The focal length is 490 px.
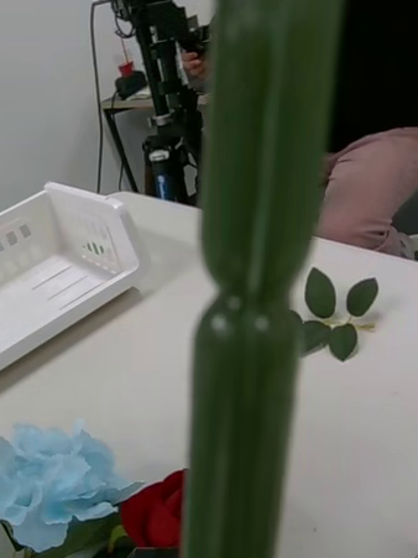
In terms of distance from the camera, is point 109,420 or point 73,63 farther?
point 73,63

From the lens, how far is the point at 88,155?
2.464 meters

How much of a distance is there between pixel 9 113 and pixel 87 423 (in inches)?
81.93

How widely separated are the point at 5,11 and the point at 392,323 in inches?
88.21

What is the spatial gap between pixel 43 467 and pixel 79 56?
7.785 ft

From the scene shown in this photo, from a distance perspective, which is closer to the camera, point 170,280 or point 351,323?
point 351,323

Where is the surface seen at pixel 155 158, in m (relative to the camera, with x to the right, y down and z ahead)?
(-0.120, -0.265, 1.101)

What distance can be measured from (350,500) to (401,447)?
2.36 inches

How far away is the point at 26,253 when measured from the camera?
31.89 inches

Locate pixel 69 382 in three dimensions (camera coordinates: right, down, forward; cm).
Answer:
(-15.8, 11.9, 53.8)

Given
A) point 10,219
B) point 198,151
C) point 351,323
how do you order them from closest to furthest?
point 351,323
point 10,219
point 198,151

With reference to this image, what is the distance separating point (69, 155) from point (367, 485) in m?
2.336

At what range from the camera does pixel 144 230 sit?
84.8 centimetres

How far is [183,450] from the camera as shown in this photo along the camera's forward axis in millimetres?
415

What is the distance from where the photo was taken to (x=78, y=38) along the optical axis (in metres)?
2.292

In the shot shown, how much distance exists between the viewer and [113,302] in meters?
0.667

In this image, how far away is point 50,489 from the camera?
11.54 inches

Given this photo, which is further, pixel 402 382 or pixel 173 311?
pixel 173 311

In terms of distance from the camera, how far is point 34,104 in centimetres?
224.4

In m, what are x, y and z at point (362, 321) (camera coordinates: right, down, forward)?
(0.155, 0.043, 0.499)

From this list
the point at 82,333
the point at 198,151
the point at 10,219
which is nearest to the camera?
the point at 82,333

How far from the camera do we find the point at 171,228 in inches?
32.50

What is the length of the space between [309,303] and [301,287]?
56 mm
